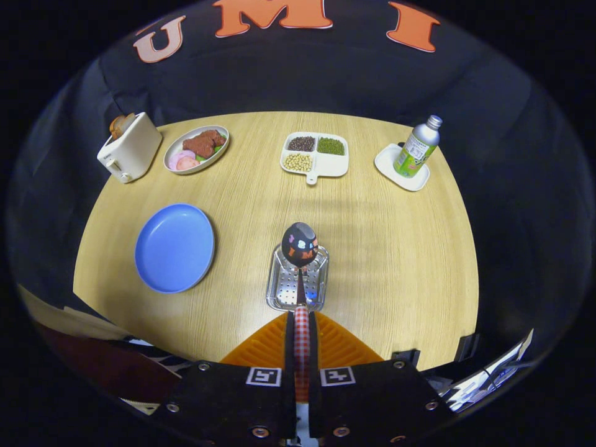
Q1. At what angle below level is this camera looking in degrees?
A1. 65

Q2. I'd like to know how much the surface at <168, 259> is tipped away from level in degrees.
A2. 2

